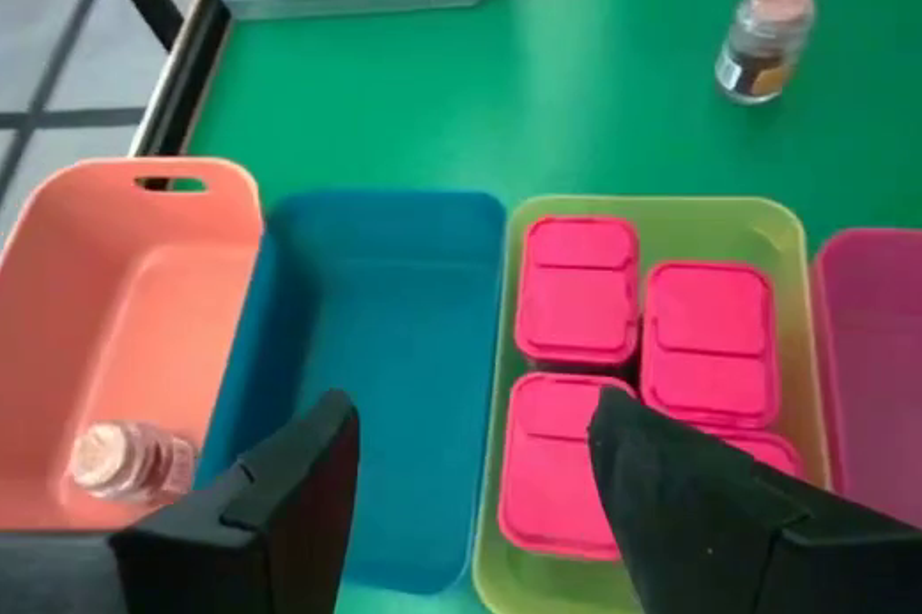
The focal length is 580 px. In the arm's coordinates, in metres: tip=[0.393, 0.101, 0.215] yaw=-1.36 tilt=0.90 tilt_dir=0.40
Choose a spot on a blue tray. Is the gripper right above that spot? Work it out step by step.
Blue tray: pixel (379, 331)
Spot straight below the gripper: (521, 528)
Offset right in the image ≈ -0.077 m
Offset up in the image ≈ 0.126 m
Image right, in the arm's axes = (cos(yaw), sin(yaw)) = (cos(-1.36), sin(-1.36)) = (0.209, -0.978)
Image up, in the arm's axes = (-sin(yaw), cos(yaw)) = (0.978, 0.209)
Move = offset right * image right + offset up * image up = -0.077 * (0.209, -0.978) + 0.126 * (0.978, 0.209) = (0.107, 0.102) m
Target = tip + move = (0.393, 0.101) + (0.107, 0.102) = (0.500, 0.203) m
Length of the move = sqrt(0.107^2 + 0.102^2) = 0.148 m
Lined up (within 0.02 m)? 0.148 >= 0.02, so no
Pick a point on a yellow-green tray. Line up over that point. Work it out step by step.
Yellow-green tray: pixel (653, 216)
Spot straight below the gripper: (521, 528)
Offset right in the image ≈ 0.072 m
Offset up in the image ≈ 0.138 m
Image right, in the arm's axes = (cos(yaw), sin(yaw)) = (cos(-1.36), sin(-1.36)) = (0.209, -0.978)
Image up, in the arm's axes = (-sin(yaw), cos(yaw)) = (0.978, 0.209)
Move = offset right * image right + offset up * image up = 0.072 * (0.209, -0.978) + 0.138 * (0.978, 0.209) = (0.150, -0.042) m
Target = tip + move = (0.393, 0.101) + (0.150, -0.042) = (0.543, 0.059) m
Length of the move = sqrt(0.150^2 + (-0.042)^2) = 0.156 m
Lined up already (within 0.02 m)? 0.156 >= 0.02, so no
